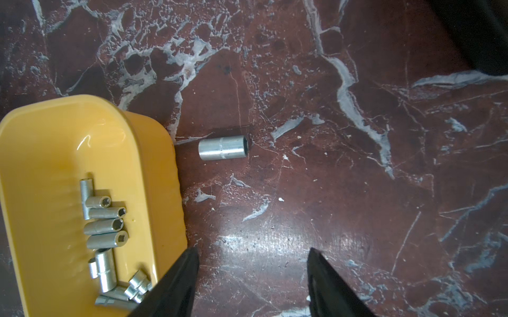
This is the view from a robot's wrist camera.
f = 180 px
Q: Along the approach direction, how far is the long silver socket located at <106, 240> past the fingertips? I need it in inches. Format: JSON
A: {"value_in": 3.3}
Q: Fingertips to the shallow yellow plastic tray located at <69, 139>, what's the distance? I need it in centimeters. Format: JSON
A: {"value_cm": 26.5}
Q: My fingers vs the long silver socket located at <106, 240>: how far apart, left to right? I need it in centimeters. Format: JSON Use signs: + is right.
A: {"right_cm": -17.2}
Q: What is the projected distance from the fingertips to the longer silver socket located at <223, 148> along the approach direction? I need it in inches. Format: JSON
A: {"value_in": 3.6}
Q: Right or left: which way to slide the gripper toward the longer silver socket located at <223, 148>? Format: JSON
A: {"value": "left"}
